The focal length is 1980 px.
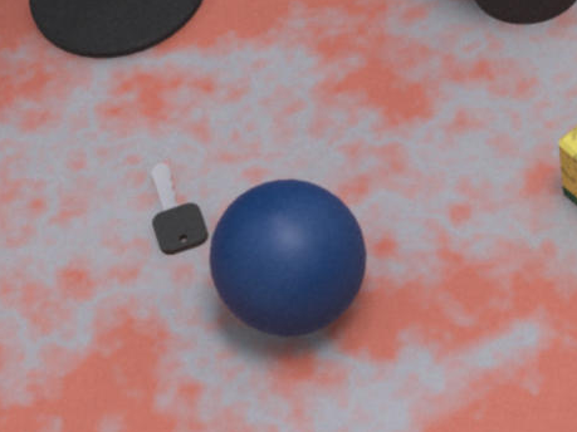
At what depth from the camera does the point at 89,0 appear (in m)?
0.98

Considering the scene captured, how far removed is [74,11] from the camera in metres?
0.98

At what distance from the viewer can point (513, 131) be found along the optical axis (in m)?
0.90

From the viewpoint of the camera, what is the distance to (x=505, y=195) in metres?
0.88

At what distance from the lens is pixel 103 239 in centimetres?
90.3

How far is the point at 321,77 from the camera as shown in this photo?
93.8 centimetres

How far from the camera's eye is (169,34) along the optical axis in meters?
0.96
